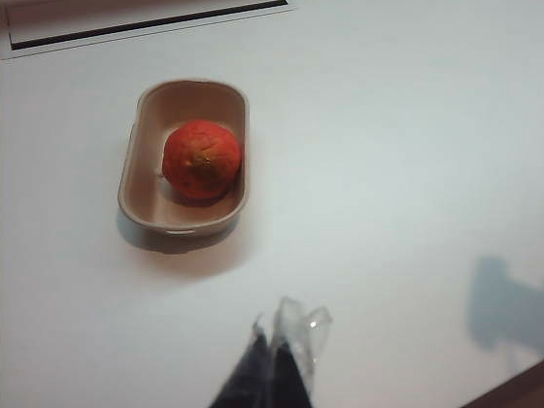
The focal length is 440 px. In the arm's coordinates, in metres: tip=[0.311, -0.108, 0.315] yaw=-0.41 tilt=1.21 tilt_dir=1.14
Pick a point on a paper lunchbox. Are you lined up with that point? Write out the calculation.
Paper lunchbox: at (140, 170)
Where the gripper would land if it went straight down: below the image
Error right in the image ≈ -0.146 m
Error up in the image ≈ 0.245 m
Image right, in the arm's axes = (cos(yaw), sin(yaw)) = (cos(-0.41), sin(-0.41)) = (0.917, -0.399)
Image up, in the arm's axes = (-sin(yaw), cos(yaw)) = (0.399, 0.917)
Move = error right × image right + error up × image up = -0.146 × (0.917, -0.399) + 0.245 × (0.399, 0.917) = (-0.036, 0.283) m
Goal = tip + move = (0.311, -0.108) + (-0.036, 0.283) = (0.275, 0.175) m
Length of the move = √((-0.036)² + 0.283²) = 0.285 m
Lined up (within 0.02 m)? 0.285 ≥ 0.02, so no
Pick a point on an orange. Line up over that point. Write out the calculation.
Orange: at (201, 158)
Where the gripper would land if it went straight down: below the image
Error right in the image ≈ -0.081 m
Error up in the image ≈ 0.235 m
Image right, in the arm's axes = (cos(yaw), sin(yaw)) = (cos(-0.41), sin(-0.41)) = (0.917, -0.399)
Image up, in the arm's axes = (-sin(yaw), cos(yaw)) = (0.399, 0.917)
Move = error right × image right + error up × image up = -0.081 × (0.917, -0.399) + 0.235 × (0.399, 0.917) = (0.019, 0.248) m
Goal = tip + move = (0.311, -0.108) + (0.019, 0.248) = (0.330, 0.140) m
Length of the move = √(0.019² + 0.248²) = 0.249 m
Lined up to begin with (within 0.02 m)? 0.249 ≥ 0.02, so no
